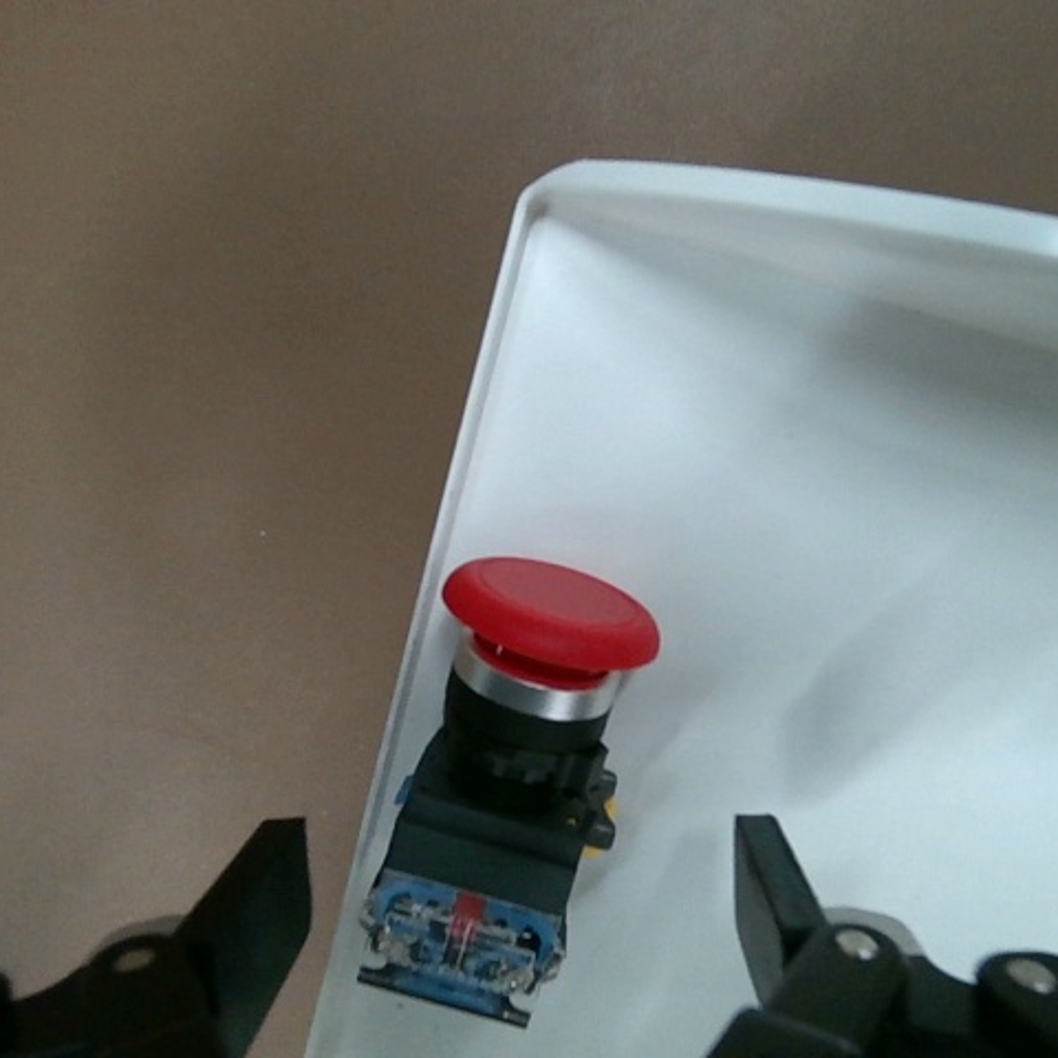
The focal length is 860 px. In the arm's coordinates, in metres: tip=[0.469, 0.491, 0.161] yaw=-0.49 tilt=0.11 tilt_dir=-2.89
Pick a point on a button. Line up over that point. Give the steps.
Button: at (523, 728)
Going straight down, the gripper lands at: (520, 842)
Gap right in the image ≈ 0.001 m
Gap up in the image ≈ 0.023 m
Image right, in the arm's axes = (cos(yaw), sin(yaw)) = (cos(-0.49), sin(-0.49)) = (0.882, -0.471)
Image up, in the arm's axes = (-sin(yaw), cos(yaw)) = (0.471, 0.882)
Move = gap right × image right + gap up × image up = 0.001 × (0.882, -0.471) + 0.023 × (0.471, 0.882) = (0.012, 0.020) m
Target = tip + move = (0.469, 0.491) + (0.012, 0.020) = (0.481, 0.511) m
Length of the move = √(0.012² + 0.020²) = 0.023 m
Lined up before the move (within 0.02 m)? 0.023 ≥ 0.02, so no
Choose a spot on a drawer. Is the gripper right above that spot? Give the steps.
Drawer: at (924, 552)
Going straight down, the gripper lands at: (520, 842)
Gap right in the image ≈ 0.083 m
Gap up in the image ≈ 0.050 m
Image right, in the arm's axes = (cos(yaw), sin(yaw)) = (cos(-0.49), sin(-0.49)) = (0.882, -0.471)
Image up, in the arm's axes = (-sin(yaw), cos(yaw)) = (0.471, 0.882)
Move = gap right × image right + gap up × image up = 0.083 × (0.882, -0.471) + 0.050 × (0.471, 0.882) = (0.097, 0.005) m
Target = tip + move = (0.469, 0.491) + (0.097, 0.005) = (0.566, 0.496) m
Length of the move = √(0.097² + 0.005²) = 0.097 m
Lined up (within 0.02 m)? 0.097 ≥ 0.02, so no
